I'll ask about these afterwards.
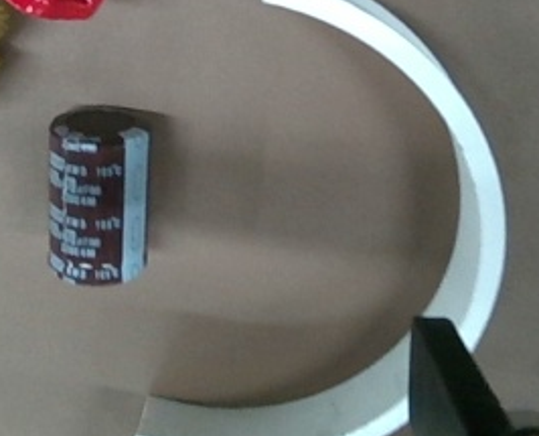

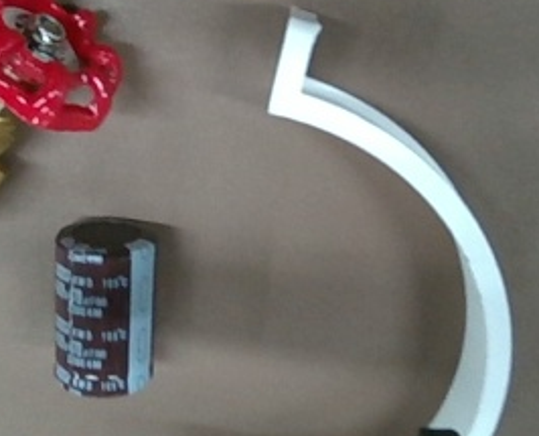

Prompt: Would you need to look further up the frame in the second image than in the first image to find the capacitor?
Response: no

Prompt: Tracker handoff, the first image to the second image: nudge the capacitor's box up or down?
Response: down

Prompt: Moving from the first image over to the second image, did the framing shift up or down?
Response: up

